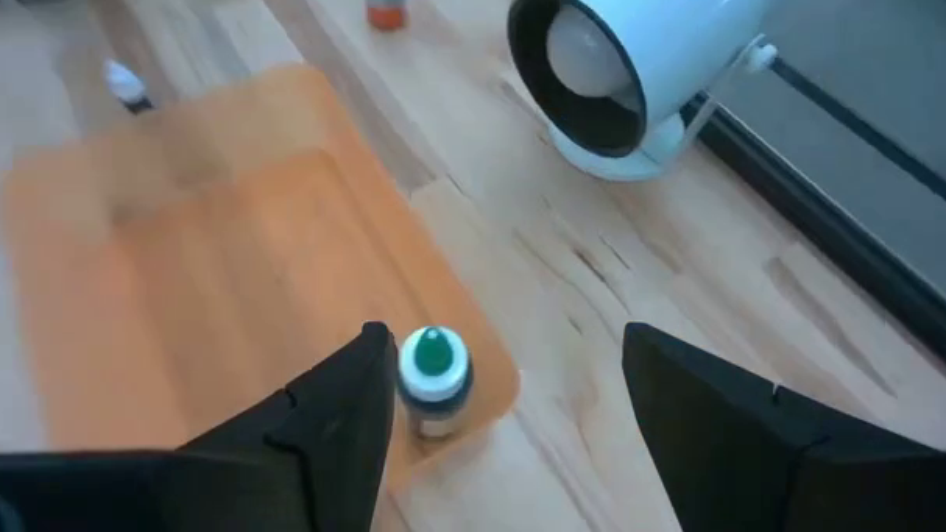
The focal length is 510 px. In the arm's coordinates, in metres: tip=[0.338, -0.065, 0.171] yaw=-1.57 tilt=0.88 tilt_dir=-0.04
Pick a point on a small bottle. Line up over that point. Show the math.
Small bottle: pixel (384, 2)
Going straight down, the gripper lands at: (464, 461)
Gap right in the picture ~ -0.068 m
Gap up in the picture ~ 0.344 m
Picture right, in the arm's axes = (cos(yaw), sin(yaw)) = (cos(-1.57), sin(-1.57)) = (0.001, -1.000)
Picture up, in the arm's axes = (-sin(yaw), cos(yaw)) = (1.000, 0.001)
Move = gap right * picture right + gap up * picture up = -0.068 * (0.001, -1.000) + 0.344 * (1.000, 0.001) = (0.344, 0.068) m
Goal = tip + move = (0.338, -0.065) + (0.344, 0.068) = (0.682, 0.003) m
Length of the move = sqrt(0.344**2 + 0.068**2) = 0.351 m
Lined up already (within 0.02 m)? 0.351 >= 0.02, so no
